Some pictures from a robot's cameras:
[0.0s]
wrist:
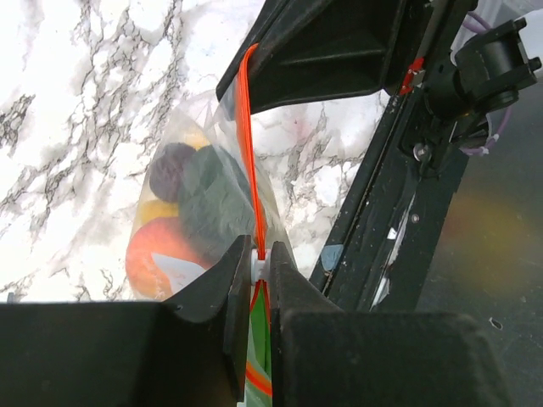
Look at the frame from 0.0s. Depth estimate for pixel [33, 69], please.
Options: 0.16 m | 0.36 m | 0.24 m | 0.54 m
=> 0.36 m
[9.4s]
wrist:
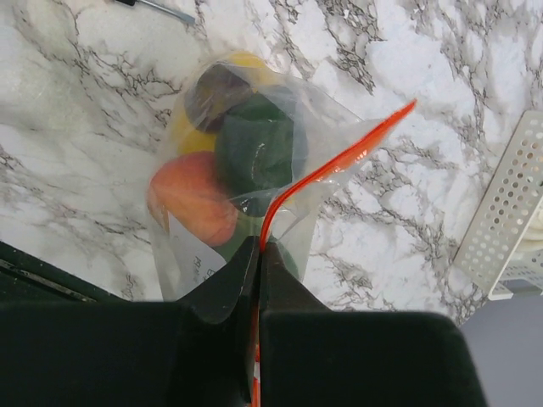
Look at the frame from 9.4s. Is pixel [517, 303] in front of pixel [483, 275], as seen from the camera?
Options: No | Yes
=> No
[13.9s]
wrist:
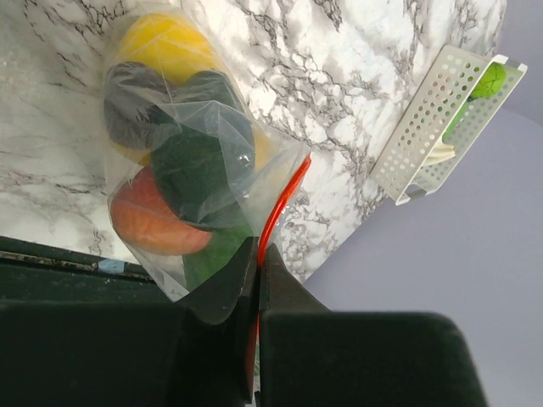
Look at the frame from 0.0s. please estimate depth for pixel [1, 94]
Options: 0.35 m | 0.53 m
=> 0.35 m
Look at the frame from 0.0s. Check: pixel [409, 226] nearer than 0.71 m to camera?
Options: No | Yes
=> Yes
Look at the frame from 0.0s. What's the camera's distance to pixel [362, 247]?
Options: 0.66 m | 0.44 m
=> 0.44 m
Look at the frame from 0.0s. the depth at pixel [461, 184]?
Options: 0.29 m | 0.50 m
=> 0.50 m
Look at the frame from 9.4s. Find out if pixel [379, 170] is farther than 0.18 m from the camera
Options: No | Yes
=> Yes
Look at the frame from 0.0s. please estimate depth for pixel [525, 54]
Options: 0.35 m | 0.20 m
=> 0.35 m
